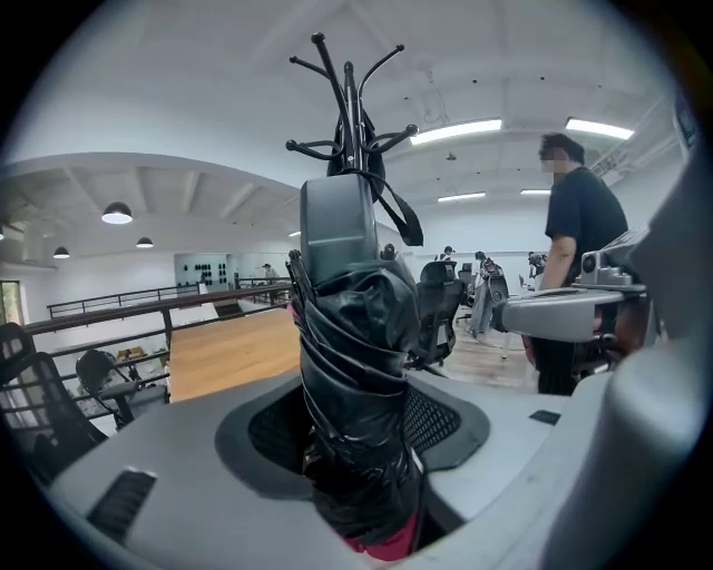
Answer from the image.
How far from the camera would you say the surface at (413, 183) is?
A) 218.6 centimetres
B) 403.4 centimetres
B
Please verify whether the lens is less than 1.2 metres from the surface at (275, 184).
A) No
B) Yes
A
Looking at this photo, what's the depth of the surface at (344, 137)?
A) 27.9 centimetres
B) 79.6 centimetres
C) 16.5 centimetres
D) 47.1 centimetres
A
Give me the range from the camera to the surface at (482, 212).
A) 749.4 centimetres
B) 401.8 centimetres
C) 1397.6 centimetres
B
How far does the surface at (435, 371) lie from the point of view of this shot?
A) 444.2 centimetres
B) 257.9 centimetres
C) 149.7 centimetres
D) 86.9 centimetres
C
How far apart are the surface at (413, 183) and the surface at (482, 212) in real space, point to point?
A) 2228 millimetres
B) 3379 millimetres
A
